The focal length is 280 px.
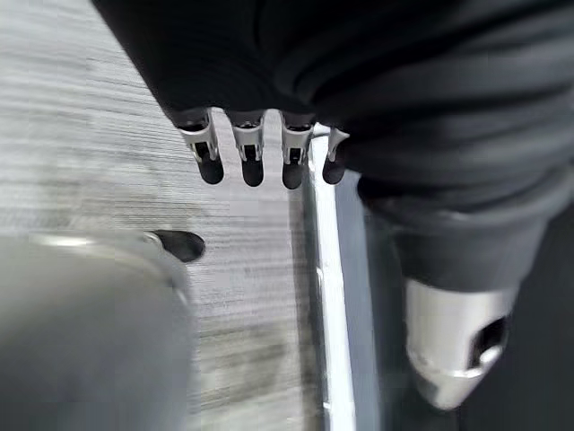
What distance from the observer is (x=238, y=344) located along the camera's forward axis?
0.587 meters

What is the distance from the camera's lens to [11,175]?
472mm

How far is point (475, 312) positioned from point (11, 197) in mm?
669

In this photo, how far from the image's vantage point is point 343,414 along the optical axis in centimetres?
49.9

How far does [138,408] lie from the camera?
15.1cm

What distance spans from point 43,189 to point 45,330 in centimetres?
47.2

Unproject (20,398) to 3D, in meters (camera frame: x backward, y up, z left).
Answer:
(-0.131, -0.081, 0.133)

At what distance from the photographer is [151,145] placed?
0.565 metres

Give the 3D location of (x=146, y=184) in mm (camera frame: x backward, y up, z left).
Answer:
(-554, 94, 293)

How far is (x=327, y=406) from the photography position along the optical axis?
49.5cm

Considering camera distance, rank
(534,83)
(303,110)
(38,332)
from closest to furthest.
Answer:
(534,83) < (303,110) < (38,332)

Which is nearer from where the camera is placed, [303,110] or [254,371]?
[303,110]

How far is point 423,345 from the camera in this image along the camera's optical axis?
3.20 inches

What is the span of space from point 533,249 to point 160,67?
0.096 metres

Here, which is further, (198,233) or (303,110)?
(198,233)

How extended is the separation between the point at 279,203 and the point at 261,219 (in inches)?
2.36

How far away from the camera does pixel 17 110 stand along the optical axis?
0.483 m

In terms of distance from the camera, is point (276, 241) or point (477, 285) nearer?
point (477, 285)

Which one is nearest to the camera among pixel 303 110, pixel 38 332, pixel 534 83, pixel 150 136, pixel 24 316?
pixel 534 83

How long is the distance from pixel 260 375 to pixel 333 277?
27.9 centimetres

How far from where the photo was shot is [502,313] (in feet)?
0.216

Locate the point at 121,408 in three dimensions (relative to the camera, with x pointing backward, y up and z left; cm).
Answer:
(-14.0, -8.9, 8.7)

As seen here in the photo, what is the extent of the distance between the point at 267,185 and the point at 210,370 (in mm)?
414
